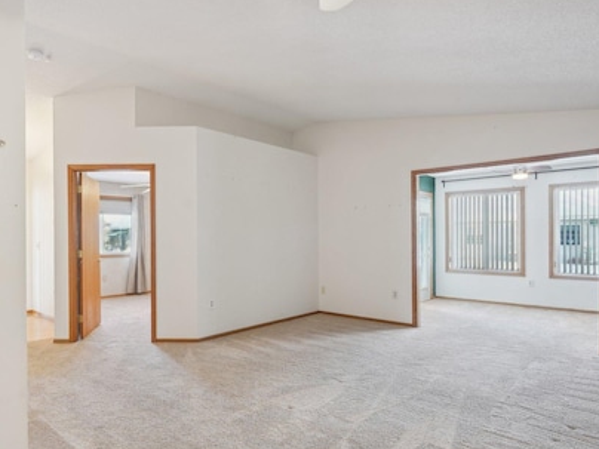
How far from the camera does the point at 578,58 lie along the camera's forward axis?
3.51 metres

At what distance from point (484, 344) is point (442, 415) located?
2362mm

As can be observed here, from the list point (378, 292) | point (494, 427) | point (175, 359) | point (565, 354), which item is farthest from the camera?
point (378, 292)

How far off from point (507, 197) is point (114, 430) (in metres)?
7.88

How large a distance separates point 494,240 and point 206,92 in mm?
6134

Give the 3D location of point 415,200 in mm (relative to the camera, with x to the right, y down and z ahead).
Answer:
(1459, -300, 5967)

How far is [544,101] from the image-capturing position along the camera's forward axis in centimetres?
471

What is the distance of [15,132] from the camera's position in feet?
6.23

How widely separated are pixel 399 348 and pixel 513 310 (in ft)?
12.2

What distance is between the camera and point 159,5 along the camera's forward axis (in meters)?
2.70

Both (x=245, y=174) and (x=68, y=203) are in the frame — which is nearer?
(x=68, y=203)

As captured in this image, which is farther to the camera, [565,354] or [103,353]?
[565,354]

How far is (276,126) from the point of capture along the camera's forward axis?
655 centimetres

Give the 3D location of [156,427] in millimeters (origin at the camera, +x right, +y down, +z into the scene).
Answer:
(-896, 1267, 2577)

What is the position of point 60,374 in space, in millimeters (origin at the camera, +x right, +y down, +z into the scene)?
(-2063, 1291, 3451)

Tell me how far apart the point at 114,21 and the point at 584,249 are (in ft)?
25.8

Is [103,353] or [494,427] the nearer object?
[494,427]

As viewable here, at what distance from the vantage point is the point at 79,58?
3572 millimetres

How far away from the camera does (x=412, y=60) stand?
12.0 ft

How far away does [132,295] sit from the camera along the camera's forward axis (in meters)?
8.32

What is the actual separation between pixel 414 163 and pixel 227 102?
2.50 metres

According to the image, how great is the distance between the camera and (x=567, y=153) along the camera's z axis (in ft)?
16.6

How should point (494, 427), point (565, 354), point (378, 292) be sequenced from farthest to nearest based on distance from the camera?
point (378, 292)
point (565, 354)
point (494, 427)
